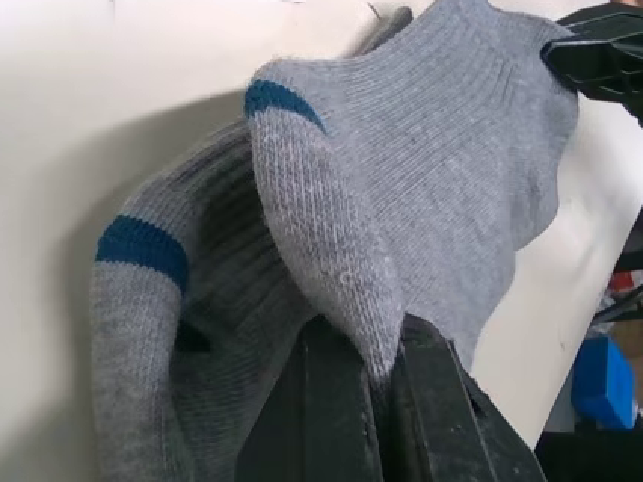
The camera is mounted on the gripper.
**Along the camera's depth axis, how much farther is the spot at pixel [604, 46] than the spot at pixel [30, 52]?
Options: 10 cm | 19 cm**
10 cm

**For the spot at pixel [136, 21] and the spot at pixel [491, 268], which is farther from the camera?
Options: the spot at pixel [136, 21] | the spot at pixel [491, 268]**
the spot at pixel [491, 268]

**Give the depth of the spot at pixel [485, 423] relative to the camera.
Options: 12 cm | 7 cm | 23 cm**
7 cm

**Where along the depth axis is the spot at pixel [489, 159], counting from the camera?
Options: 38 cm | 19 cm**
19 cm

